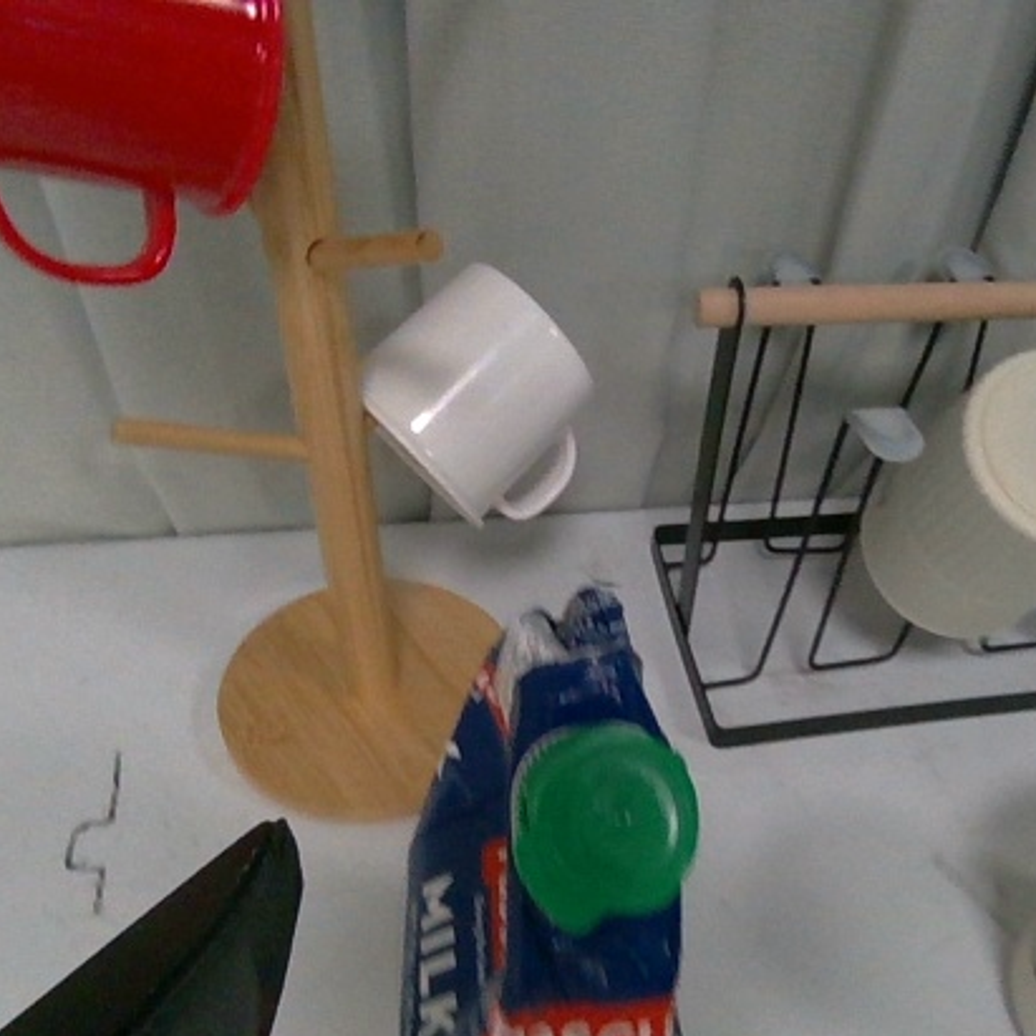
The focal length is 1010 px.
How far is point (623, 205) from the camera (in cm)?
37.6
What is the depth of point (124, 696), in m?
0.431
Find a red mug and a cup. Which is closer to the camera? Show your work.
Red mug: at (142, 94), depth ≈ 21.0 cm
Cup: at (480, 384), depth ≈ 33.2 cm
Depths: 21.0 < 33.2
Answer: red mug
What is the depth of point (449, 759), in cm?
25.4
